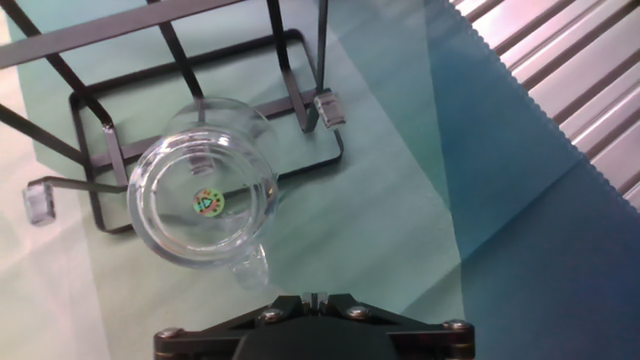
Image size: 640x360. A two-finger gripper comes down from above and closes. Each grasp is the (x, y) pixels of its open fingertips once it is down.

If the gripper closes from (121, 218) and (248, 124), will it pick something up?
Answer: Yes

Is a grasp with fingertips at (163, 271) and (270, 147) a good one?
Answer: Yes

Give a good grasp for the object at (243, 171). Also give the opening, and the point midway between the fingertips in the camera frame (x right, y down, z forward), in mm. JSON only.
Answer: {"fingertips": [[153, 268], [268, 142]], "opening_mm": 90, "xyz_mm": [-59, 15, 244]}

